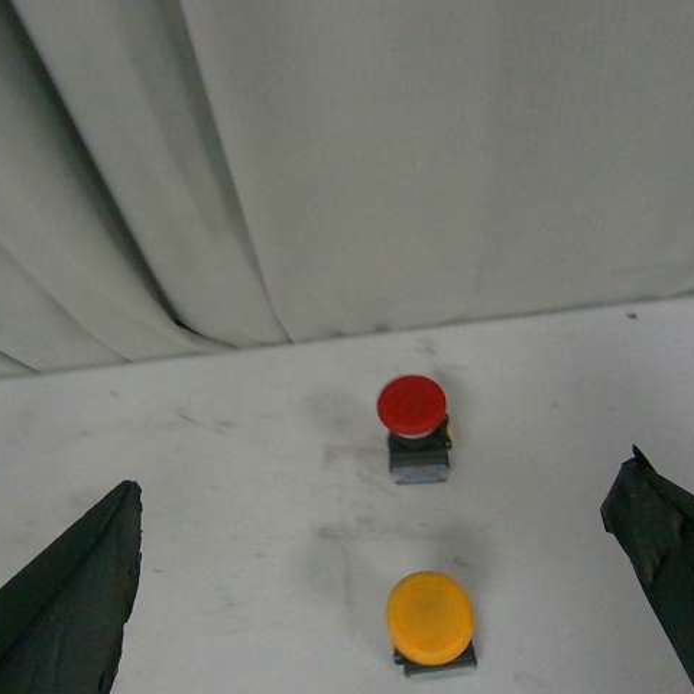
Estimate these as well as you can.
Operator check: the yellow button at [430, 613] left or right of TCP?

It's right for the yellow button at [430, 613].

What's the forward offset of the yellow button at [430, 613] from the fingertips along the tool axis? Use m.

Around 0.083 meters forward.

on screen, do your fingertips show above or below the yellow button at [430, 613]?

The fingertips appear above the yellow button at [430, 613] in the photo.

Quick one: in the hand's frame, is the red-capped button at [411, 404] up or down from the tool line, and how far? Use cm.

The TCP, moving up or down in the gripper's own frame to center on the red-capped button at [411, 404], needs to go 11.1 centimeters down.

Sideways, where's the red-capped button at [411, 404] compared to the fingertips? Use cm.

For the red-capped button at [411, 404]: 4.8 centimeters to the right.

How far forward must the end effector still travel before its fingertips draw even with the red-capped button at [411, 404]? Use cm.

Estimated 18.3 centimeters.

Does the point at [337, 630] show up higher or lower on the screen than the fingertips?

In the image, the point at [337, 630] appears lower than the fingertips.

